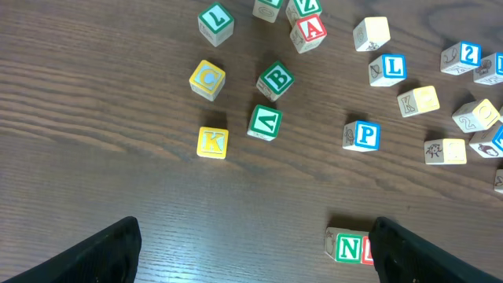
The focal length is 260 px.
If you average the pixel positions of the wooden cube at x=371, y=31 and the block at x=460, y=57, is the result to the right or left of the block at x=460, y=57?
Left
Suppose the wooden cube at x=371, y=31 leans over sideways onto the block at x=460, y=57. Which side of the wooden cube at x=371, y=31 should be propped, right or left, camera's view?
Right
